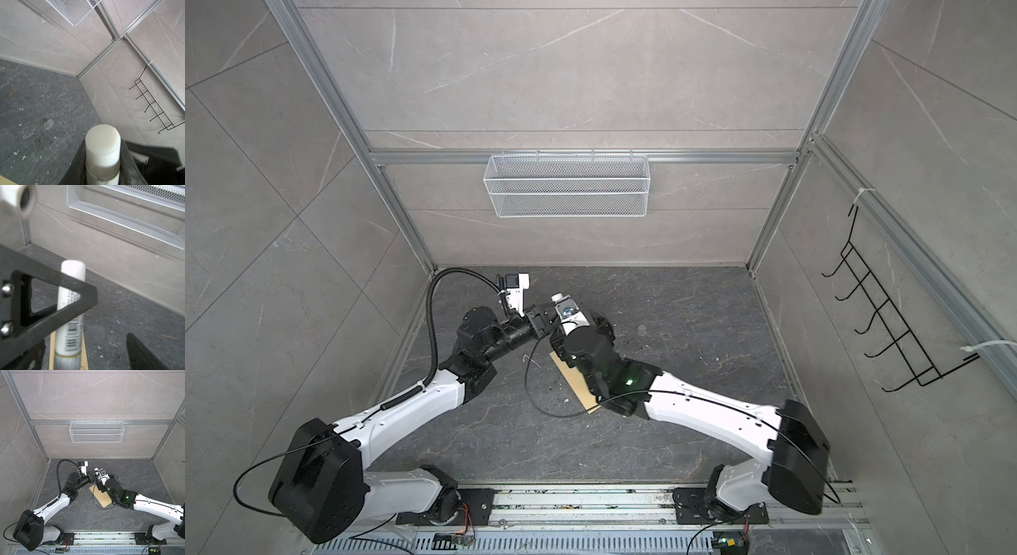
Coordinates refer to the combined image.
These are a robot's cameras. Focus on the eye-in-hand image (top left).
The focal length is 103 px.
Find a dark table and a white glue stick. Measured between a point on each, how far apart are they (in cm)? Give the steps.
Dark table: pixel (3, 96), depth ≈ 33.0 cm
White glue stick: pixel (102, 134), depth ≈ 6.8 cm
Gap in the image plane ≈ 31.9 cm
Depth gap = 33.0 - 6.8 = 26.2 cm
Distance = √(gap in the image plane² + depth gap²) = √(31.9² + 26.2²) = 41.3 cm
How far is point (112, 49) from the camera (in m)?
0.793
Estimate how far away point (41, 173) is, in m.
0.293
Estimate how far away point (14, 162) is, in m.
0.264
